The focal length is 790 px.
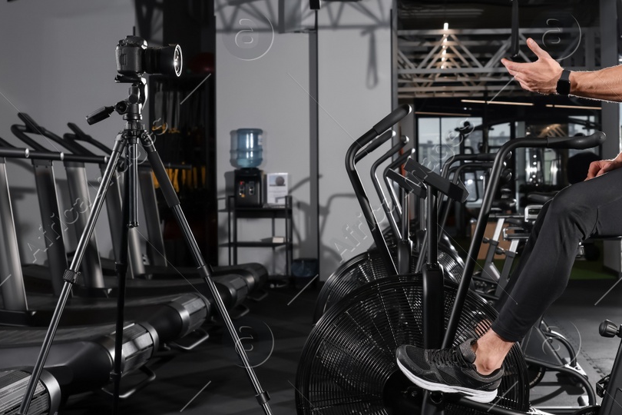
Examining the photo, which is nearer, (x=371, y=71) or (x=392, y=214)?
(x=392, y=214)

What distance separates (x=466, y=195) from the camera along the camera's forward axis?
6.94ft

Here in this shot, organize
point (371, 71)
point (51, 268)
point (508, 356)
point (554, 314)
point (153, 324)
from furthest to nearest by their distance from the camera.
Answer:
point (371, 71) > point (554, 314) > point (51, 268) > point (153, 324) > point (508, 356)

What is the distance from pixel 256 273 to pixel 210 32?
5.79 m

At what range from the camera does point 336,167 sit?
921 cm

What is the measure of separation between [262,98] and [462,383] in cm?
762

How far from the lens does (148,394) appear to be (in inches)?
170

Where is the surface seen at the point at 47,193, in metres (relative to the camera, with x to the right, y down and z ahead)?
(-1.55, -0.09, 4.94)

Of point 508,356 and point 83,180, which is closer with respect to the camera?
point 508,356

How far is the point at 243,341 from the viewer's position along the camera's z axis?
235 inches

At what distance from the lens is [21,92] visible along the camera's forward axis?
10.1 meters

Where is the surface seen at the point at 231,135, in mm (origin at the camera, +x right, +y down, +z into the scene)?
(-914, -847, 9479)

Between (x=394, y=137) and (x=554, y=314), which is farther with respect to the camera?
(x=554, y=314)

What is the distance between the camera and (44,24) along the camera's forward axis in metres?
9.99

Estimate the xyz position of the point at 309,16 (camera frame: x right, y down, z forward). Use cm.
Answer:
(0, -225, 935)

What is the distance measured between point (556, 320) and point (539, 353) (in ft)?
10.5

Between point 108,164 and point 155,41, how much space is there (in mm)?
8056

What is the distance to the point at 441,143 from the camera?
14.1 meters

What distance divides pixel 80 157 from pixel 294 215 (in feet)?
14.6

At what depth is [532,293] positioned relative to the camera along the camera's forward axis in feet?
6.56

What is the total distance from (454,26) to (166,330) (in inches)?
410

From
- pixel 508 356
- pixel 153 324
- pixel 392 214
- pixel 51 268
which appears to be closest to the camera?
pixel 508 356

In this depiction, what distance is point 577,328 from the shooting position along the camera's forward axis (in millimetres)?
5967
